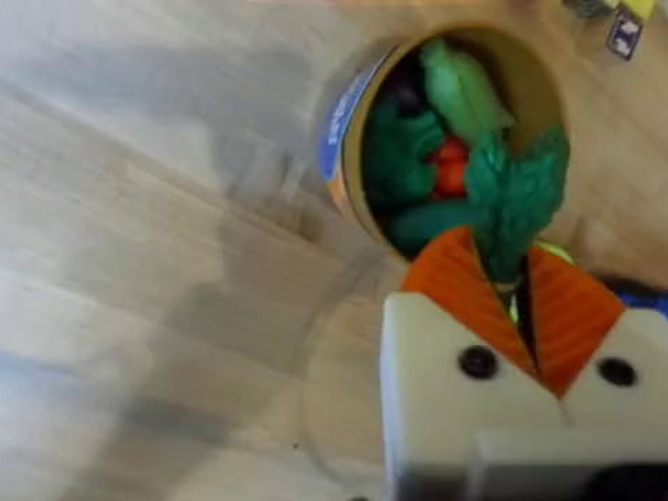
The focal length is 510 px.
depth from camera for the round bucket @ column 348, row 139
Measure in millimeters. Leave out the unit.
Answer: 283
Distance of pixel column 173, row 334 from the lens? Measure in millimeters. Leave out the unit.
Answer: 349
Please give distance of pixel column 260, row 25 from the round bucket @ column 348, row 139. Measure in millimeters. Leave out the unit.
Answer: 126
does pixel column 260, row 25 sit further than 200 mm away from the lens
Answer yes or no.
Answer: Yes
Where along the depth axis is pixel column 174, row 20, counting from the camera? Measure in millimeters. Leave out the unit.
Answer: 330
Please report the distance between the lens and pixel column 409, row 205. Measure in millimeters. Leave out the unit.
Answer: 326
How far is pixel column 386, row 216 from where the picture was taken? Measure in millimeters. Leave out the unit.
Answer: 330
